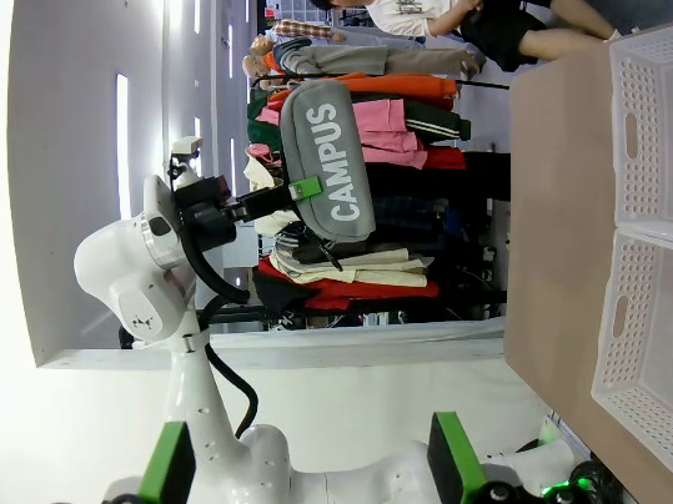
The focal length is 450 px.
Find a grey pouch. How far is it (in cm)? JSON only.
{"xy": [321, 142], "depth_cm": 53.2}
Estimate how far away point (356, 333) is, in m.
2.253
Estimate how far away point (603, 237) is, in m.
0.541
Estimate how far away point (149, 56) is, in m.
3.370
